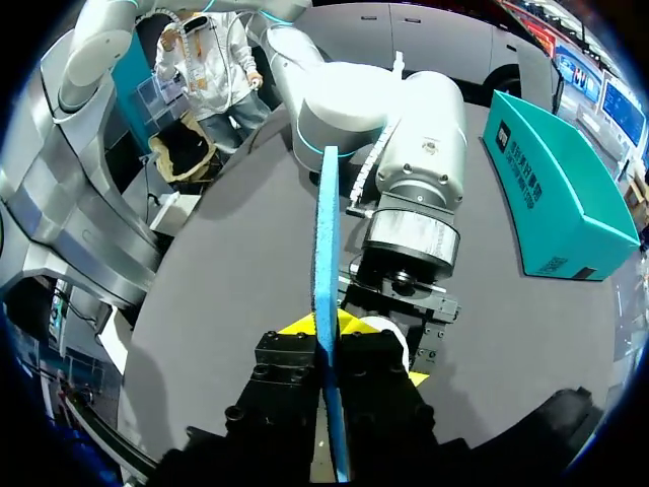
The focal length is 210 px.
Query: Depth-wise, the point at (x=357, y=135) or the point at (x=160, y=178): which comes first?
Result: The point at (x=357, y=135).
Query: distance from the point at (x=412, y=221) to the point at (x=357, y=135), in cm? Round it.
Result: Roughly 15 cm.
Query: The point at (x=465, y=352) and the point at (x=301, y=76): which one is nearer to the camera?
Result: The point at (x=465, y=352).
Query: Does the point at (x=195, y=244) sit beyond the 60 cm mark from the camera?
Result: No.
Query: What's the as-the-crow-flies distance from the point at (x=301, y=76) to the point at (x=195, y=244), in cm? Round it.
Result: Roughly 34 cm.
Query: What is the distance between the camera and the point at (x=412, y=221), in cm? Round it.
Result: Roughly 12 cm.
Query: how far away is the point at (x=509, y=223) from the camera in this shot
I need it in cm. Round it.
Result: Roughly 26 cm.
